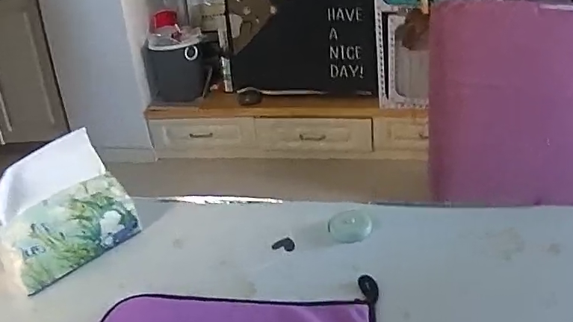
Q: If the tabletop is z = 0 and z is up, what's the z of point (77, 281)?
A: Point (77, 281) is 0.0 centimetres above the tabletop.
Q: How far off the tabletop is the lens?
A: The lens's height over the tabletop is 40.2 centimetres.
